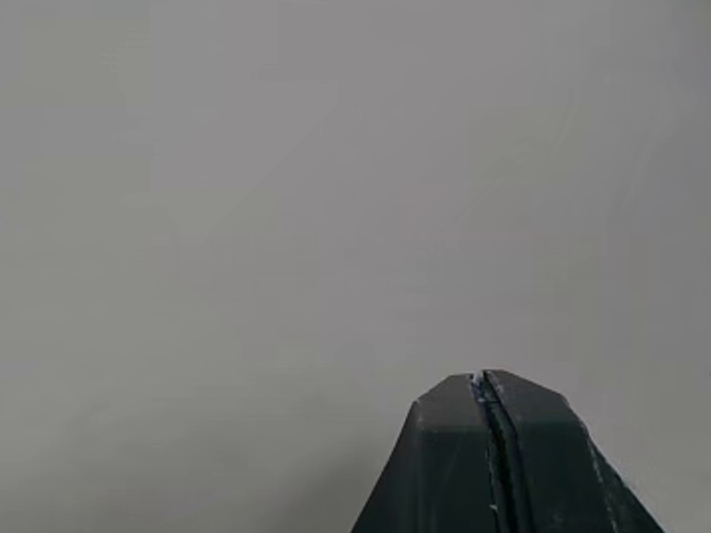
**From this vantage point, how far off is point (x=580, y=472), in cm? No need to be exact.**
7 cm

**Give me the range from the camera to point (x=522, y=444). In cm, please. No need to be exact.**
7 cm

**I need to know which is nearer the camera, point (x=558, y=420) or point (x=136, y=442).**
point (x=558, y=420)

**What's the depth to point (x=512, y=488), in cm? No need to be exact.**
7 cm

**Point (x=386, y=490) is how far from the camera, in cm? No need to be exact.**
7 cm

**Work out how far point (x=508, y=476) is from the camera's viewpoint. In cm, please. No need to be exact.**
7 cm

